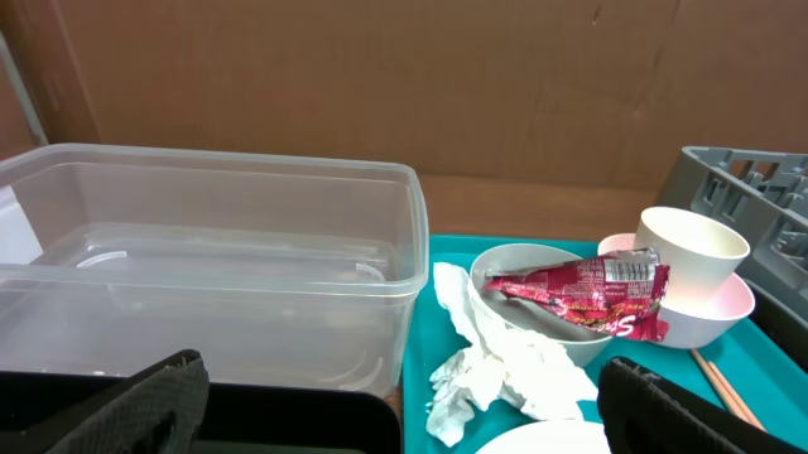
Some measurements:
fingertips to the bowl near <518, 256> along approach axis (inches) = 9.6
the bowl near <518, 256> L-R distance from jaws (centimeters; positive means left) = -10.0
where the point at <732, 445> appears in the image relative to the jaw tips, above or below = below
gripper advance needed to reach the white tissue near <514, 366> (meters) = 0.125
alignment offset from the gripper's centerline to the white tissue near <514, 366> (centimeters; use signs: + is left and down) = (-7.0, 12.1)
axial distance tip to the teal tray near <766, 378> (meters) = 0.161
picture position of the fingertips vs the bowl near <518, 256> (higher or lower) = lower
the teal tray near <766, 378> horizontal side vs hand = right
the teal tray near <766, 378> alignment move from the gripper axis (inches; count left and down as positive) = (-11.1, 6.7)
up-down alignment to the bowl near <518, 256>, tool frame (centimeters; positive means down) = 11.0
